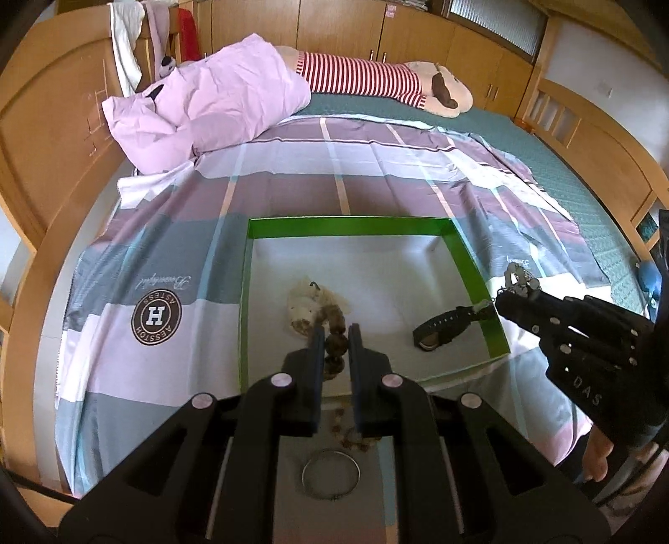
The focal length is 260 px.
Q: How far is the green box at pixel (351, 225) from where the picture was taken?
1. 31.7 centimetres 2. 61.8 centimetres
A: 1
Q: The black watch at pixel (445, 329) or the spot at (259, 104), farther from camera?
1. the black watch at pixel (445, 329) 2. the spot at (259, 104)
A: 2
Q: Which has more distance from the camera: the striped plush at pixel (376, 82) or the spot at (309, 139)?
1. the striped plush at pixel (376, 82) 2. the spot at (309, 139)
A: 1
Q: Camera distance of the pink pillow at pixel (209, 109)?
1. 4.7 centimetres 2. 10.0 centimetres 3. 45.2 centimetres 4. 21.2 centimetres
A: 3
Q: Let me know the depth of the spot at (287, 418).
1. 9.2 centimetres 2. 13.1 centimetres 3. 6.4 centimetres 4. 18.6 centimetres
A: 3
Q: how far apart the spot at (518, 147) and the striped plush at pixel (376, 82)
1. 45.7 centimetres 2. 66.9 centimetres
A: 2
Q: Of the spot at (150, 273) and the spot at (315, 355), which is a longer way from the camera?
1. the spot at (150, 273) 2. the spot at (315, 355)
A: 1
